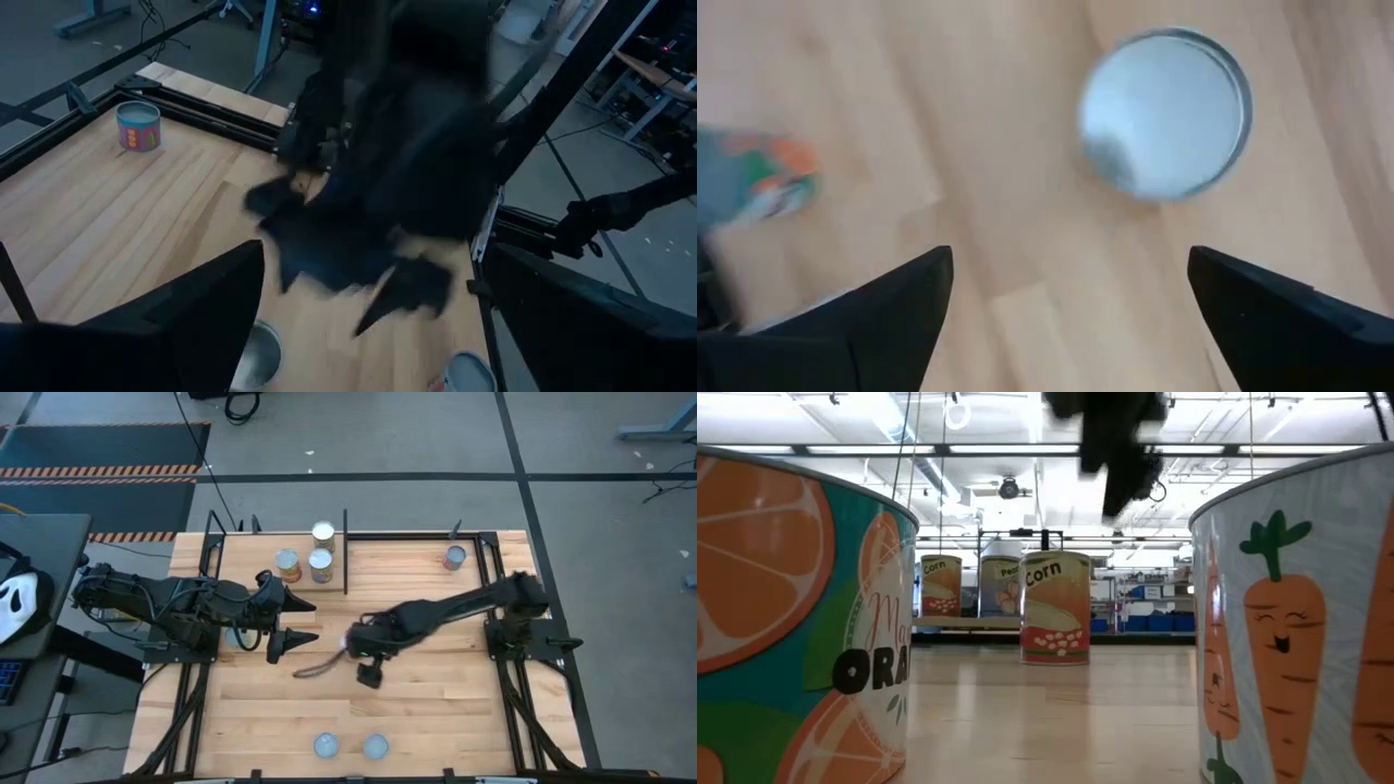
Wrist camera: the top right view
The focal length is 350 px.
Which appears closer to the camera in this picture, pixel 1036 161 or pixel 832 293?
pixel 1036 161

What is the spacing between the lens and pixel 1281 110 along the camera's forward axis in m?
0.224

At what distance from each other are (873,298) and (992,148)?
185 mm

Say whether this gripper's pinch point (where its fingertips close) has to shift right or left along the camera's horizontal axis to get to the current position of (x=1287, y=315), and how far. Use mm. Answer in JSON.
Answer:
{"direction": "right", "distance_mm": 39}

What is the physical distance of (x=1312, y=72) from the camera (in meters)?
0.221

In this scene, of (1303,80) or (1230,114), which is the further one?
(1303,80)

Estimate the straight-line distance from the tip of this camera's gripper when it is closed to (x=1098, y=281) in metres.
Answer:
0.145

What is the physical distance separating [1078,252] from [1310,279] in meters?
0.153

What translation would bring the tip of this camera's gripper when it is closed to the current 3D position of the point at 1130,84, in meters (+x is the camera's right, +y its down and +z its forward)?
(0.025, -0.065, 0.034)

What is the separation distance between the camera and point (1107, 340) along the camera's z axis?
0.248m

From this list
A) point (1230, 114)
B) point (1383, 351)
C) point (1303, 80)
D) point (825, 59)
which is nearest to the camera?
point (1383, 351)

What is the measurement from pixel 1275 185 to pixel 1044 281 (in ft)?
0.544

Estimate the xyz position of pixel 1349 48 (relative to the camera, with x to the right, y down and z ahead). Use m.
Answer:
(0.192, -0.093, 0.217)

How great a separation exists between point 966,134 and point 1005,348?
0.516ft

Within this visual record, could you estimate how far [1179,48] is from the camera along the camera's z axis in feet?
0.459

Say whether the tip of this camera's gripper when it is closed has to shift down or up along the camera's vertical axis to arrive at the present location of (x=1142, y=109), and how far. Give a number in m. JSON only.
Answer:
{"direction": "up", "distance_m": 0.055}

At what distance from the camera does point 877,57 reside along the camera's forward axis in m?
0.252

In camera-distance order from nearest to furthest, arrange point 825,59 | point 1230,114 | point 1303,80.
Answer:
point 1230,114 < point 1303,80 < point 825,59

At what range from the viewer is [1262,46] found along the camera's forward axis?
0.223m

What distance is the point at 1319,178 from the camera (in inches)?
8.85

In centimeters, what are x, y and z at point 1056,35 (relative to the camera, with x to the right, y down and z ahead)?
(1.0, -10.9, 23.7)

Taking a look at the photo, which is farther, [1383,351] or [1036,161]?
[1036,161]

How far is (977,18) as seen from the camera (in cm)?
24.2

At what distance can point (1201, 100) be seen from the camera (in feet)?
0.461

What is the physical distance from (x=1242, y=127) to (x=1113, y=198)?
10.8 centimetres

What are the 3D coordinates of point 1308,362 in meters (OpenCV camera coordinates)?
(0.050, 0.031, 0.065)
